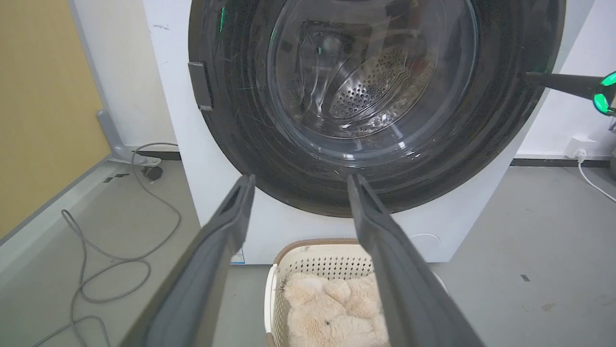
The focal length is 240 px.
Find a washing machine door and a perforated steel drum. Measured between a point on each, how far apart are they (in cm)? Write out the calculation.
Washing machine door: at (270, 159), depth ≈ 39.5 cm
Perforated steel drum: at (365, 91), depth ≈ 41.2 cm
Offset in the image plane ≈ 20.3 cm
Depth offset = 41.2 - 39.5 = 1.7 cm
Straight-line distance = √(offset in the image plane² + depth offset²) = √(20.3² + 1.7²) = 20.4 cm
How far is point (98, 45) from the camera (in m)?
0.785
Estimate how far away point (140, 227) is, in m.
0.727
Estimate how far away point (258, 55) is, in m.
0.332
